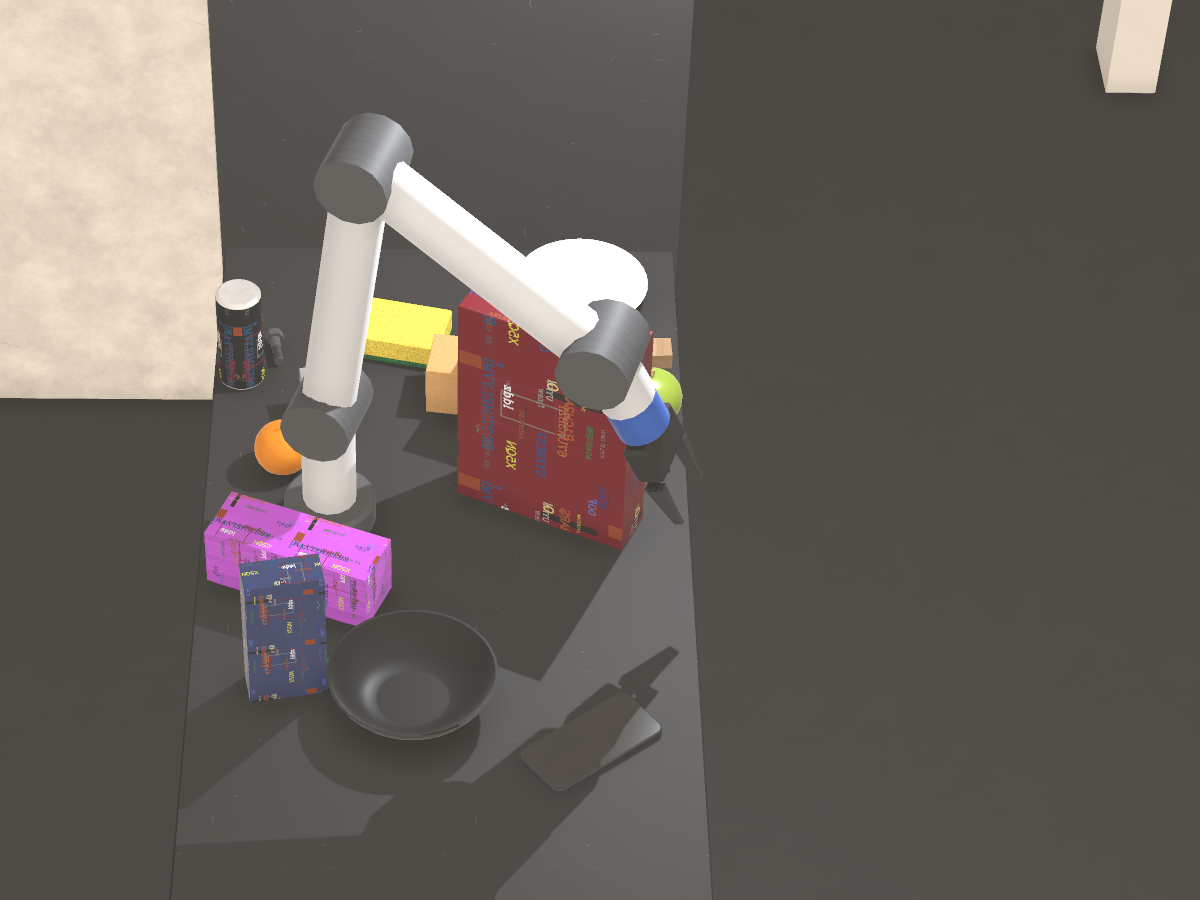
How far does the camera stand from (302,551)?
145.15 inches

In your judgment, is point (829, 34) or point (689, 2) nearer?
point (689, 2)

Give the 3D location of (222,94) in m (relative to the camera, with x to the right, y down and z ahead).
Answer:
(-0.457, -0.431, 4.082)

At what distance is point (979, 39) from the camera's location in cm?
605.4

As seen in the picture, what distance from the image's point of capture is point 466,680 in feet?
11.960

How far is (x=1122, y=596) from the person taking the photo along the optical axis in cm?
505.9

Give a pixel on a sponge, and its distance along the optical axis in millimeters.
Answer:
(404, 332), 4014 millimeters

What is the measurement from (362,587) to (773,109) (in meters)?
2.409

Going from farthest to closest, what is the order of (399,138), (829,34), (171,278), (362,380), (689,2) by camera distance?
(829,34) → (171,278) → (689,2) → (362,380) → (399,138)

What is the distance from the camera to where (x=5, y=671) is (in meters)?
4.875

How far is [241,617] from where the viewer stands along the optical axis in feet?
12.197

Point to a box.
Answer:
(300, 534)

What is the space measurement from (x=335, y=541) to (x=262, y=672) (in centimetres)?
18.5

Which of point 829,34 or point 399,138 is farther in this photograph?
point 829,34

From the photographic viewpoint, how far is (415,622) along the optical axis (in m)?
3.673

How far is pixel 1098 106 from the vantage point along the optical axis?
592.4 centimetres

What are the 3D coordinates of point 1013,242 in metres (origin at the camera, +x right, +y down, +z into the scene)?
(0.693, -0.348, 5.648)

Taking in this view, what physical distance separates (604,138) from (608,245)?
0.432ft

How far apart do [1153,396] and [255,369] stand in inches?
75.45
